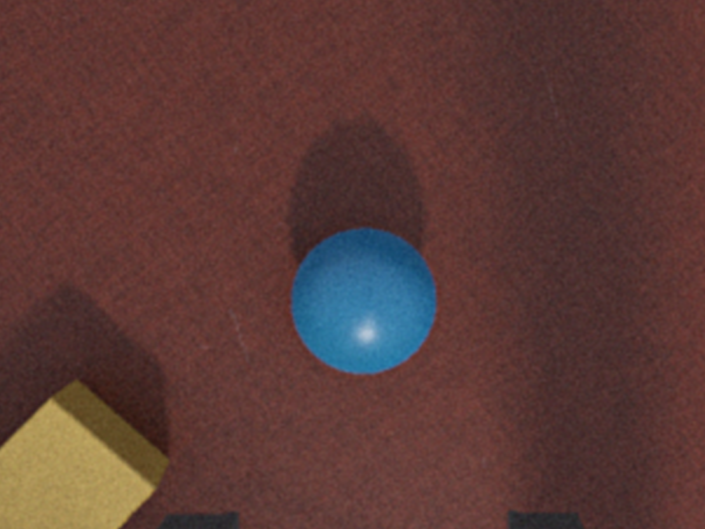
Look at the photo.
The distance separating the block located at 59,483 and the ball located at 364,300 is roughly 5 inches.
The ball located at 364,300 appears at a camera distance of 12 inches.
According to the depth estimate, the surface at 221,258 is 14 inches from the camera.
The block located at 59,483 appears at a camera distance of 12 inches.
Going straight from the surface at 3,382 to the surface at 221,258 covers 4 inches.
